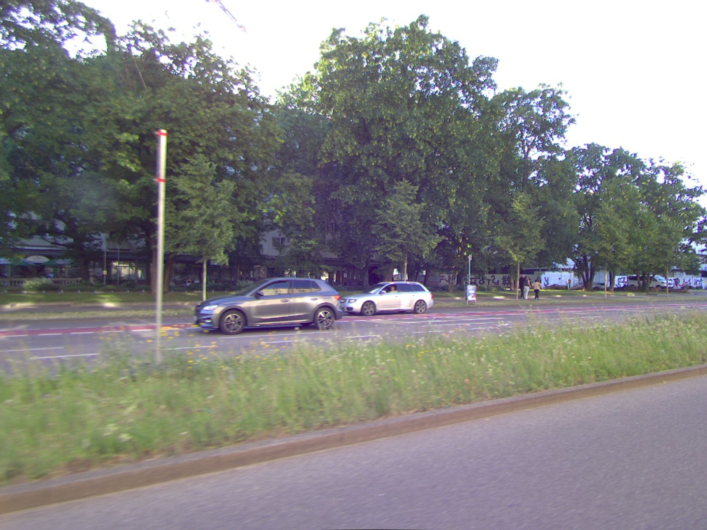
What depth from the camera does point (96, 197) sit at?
19464 millimetres

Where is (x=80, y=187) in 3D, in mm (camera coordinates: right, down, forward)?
(-11542, -3165, 19158)

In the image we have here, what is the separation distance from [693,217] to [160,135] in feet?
184

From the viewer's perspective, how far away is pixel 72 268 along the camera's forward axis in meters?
48.4

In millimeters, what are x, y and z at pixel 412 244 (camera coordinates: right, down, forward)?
(3359, -1079, 24426)

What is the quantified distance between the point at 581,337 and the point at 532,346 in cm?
101

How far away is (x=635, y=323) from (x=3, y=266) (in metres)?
56.0

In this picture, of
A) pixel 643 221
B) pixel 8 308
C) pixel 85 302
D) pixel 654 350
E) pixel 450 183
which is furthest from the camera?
pixel 643 221

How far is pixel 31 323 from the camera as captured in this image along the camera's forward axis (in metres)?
13.5

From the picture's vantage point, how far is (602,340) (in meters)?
7.76

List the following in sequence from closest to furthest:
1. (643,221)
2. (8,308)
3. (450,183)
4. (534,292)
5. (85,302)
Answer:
(8,308), (85,302), (450,183), (534,292), (643,221)

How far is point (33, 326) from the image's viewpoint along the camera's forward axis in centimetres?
1258

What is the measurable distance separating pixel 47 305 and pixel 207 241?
6.86m

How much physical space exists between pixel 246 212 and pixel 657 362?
895 inches

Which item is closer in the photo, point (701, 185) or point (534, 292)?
point (534, 292)

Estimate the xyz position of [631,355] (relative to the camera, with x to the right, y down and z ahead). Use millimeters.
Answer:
(4184, 1313, 6316)

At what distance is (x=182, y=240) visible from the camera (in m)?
19.5

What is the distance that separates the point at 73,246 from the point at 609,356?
49084 millimetres

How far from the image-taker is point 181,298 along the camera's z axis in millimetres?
23343

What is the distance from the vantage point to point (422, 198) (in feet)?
89.7

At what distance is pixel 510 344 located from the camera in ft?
22.2

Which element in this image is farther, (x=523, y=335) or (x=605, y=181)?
(x=605, y=181)

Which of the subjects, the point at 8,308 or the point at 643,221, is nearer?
the point at 8,308
